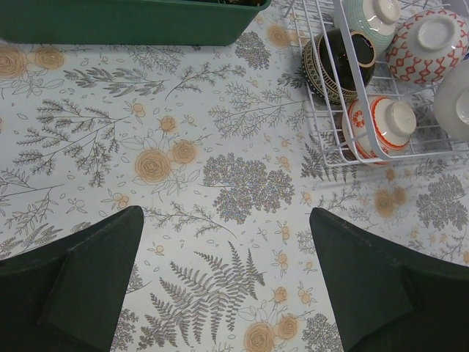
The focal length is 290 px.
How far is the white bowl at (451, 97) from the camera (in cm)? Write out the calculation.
True size ≈ 9.0 cm
Edge pixels: (451, 72), (451, 136)
Size in the image = 136 − 72 = 64 px
Distance from the camera = focal length × true size / size in the image = 290 × 9.0 / 64 = 40.8 cm
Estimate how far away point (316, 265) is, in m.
0.385
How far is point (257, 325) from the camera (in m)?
0.336
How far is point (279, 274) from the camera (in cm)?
36.1
